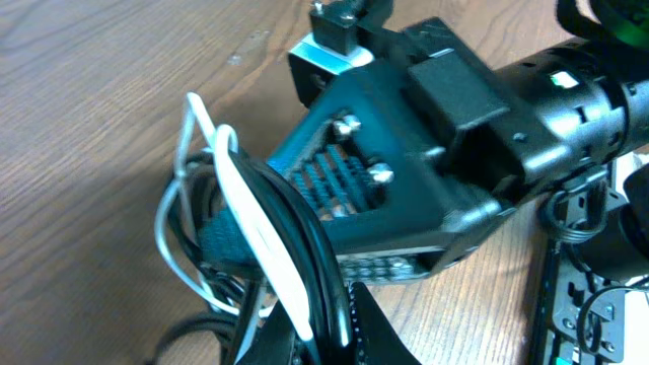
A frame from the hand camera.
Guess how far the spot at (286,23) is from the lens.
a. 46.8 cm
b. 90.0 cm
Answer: a
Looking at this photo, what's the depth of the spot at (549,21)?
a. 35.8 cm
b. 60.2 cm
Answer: b
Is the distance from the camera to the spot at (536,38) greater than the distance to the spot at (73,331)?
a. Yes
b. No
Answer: a
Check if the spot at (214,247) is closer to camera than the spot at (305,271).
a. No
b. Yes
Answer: a
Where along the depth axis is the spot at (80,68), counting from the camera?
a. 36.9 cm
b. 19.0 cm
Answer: a
